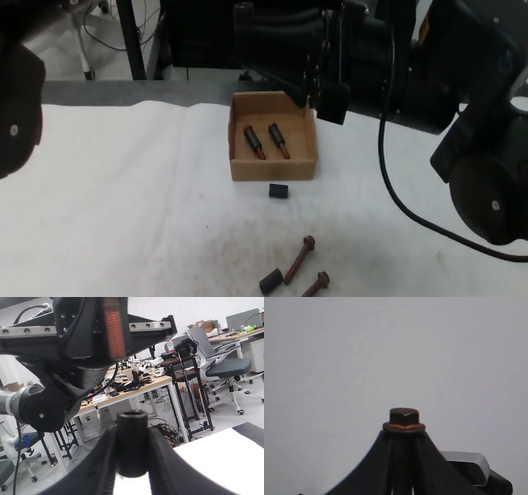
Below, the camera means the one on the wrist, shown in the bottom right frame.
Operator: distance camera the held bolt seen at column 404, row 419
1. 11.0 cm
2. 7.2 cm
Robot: 1
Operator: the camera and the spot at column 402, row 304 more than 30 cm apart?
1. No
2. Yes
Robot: 2
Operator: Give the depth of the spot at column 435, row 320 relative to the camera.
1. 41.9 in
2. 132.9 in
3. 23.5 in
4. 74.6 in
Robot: 3
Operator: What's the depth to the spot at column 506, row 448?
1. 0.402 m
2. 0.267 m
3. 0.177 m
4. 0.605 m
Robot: 4
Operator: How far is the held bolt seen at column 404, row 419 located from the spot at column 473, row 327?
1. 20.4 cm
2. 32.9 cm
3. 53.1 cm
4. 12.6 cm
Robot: 3
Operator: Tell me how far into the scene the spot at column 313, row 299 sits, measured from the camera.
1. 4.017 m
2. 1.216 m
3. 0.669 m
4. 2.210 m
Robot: 3
